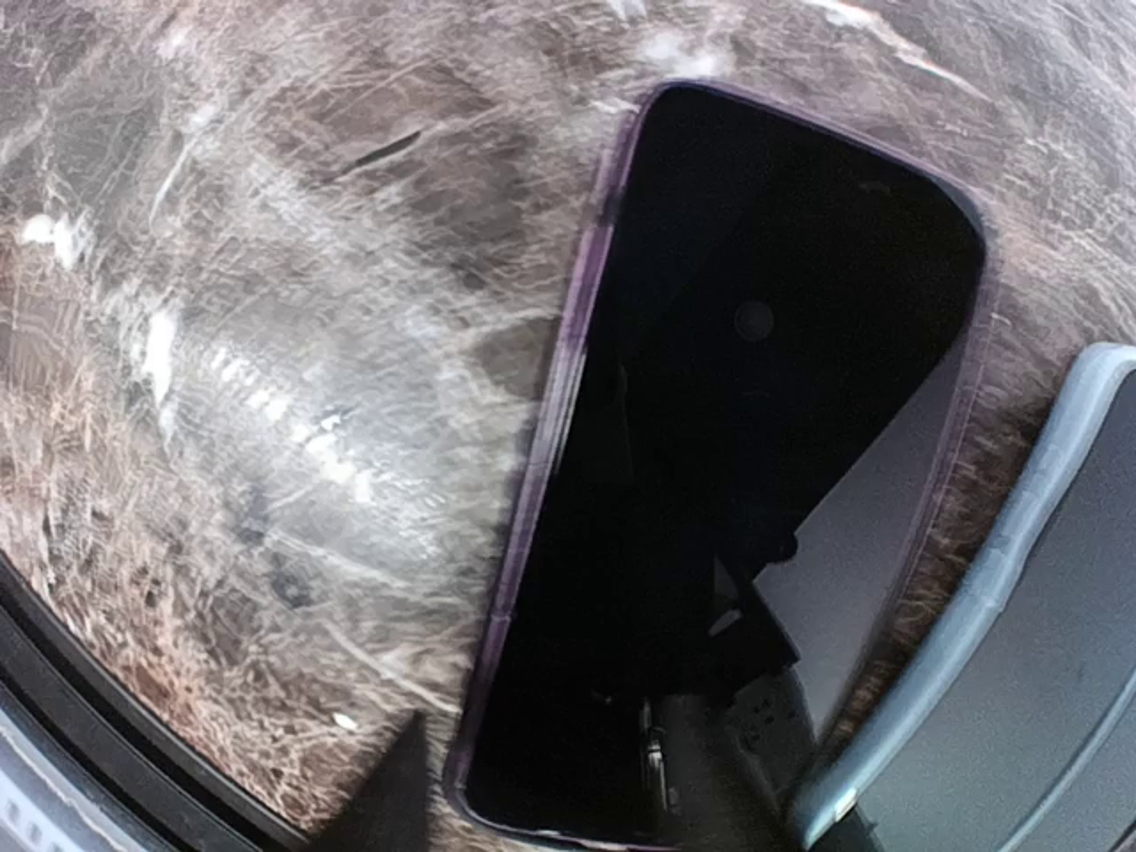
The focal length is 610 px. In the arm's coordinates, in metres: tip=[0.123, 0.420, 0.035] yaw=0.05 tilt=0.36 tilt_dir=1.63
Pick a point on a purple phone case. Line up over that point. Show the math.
Purple phone case: pixel (565, 371)
Where the gripper would land: (554, 674)
Offset right in the picture: about 0.003 m
Offset up in the picture: about 0.060 m
Picture right, in the arm's axes = (cos(yaw), sin(yaw)) = (cos(0.05), sin(0.05)) = (0.999, 0.050)
Picture up, in the arm's axes = (-sin(yaw), cos(yaw)) = (-0.050, 0.999)
Move = offset right * picture right + offset up * picture up = 0.003 * (0.999, 0.050) + 0.060 * (-0.050, 0.999) = (0.000, 0.060) m
New position = tip + move = (0.123, 0.420) + (0.000, 0.060) = (0.123, 0.480) m
Length of the move = sqrt(0.000^2 + 0.060^2) = 0.060 m
Lined up to begin with (within 0.02 m)? 0.060 >= 0.02, so no
